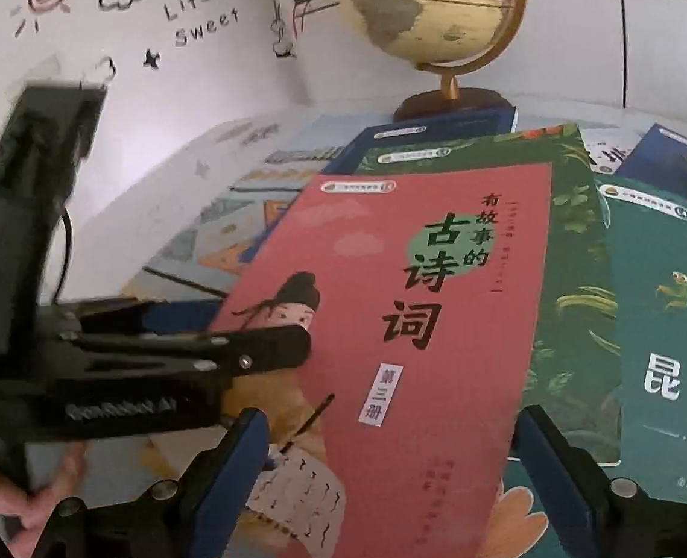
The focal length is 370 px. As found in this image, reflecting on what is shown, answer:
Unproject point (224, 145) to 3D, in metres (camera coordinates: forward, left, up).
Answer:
(0.593, 0.210, 0.232)

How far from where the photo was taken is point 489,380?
12.1 centimetres

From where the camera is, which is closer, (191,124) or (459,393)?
(459,393)

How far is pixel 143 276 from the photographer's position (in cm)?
31.9

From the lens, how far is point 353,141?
0.38 meters

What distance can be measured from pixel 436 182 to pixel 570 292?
11.7cm

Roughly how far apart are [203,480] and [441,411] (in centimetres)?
8.4

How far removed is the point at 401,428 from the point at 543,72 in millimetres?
479

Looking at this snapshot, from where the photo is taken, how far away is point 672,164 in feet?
0.61

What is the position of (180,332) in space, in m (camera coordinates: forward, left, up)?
(0.194, 0.093, -0.028)

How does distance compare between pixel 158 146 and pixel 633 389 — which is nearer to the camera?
pixel 633 389

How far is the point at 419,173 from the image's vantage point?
0.24 m

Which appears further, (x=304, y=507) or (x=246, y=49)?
(x=246, y=49)

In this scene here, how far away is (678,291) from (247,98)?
202.9 centimetres

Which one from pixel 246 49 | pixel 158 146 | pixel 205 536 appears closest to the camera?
pixel 205 536

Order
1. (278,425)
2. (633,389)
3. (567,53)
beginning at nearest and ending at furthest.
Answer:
(633,389) < (278,425) < (567,53)

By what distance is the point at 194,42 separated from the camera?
1424mm

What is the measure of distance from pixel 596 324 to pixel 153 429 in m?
0.16

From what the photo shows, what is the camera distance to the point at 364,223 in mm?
218

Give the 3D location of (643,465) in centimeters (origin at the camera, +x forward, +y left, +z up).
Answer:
(8.2, -9.9, -6.1)

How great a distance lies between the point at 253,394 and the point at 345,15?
1.187ft

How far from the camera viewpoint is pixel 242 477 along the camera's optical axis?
87mm

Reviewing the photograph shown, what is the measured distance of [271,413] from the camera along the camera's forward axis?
0.505ft
